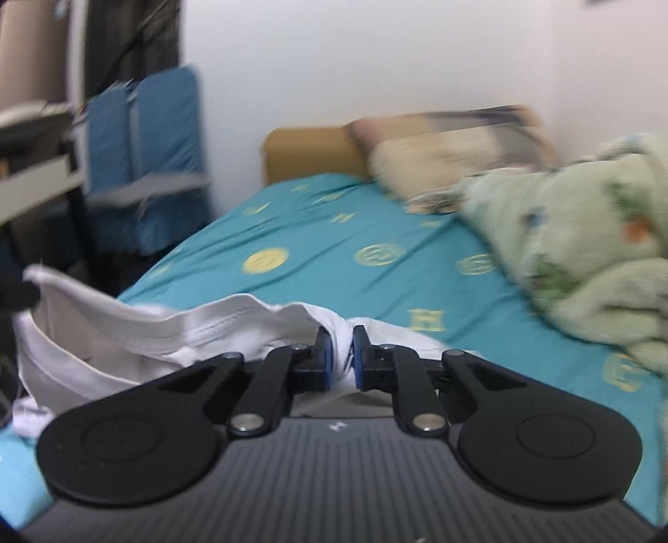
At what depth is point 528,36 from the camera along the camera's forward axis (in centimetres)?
80.6

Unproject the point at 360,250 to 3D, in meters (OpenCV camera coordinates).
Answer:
(0.038, -0.011, 0.544)

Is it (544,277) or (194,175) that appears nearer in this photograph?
(544,277)

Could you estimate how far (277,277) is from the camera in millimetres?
471

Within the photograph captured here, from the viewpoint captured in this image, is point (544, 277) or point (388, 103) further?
point (388, 103)

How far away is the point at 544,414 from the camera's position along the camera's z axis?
5.1 centimetres

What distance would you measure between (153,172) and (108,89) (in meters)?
0.582

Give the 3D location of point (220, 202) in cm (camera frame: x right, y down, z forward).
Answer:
(-53.3, -24.6, 131.4)

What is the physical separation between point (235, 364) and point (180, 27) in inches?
60.68

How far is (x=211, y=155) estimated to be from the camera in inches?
48.38

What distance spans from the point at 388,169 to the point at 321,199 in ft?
0.671

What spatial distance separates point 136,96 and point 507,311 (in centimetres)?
159.6

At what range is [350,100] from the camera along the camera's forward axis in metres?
1.049

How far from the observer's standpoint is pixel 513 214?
44.4 centimetres

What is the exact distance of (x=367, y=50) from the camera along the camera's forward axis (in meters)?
0.956

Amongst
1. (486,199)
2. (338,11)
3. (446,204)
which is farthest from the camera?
(338,11)

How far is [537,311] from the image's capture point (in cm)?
37.9
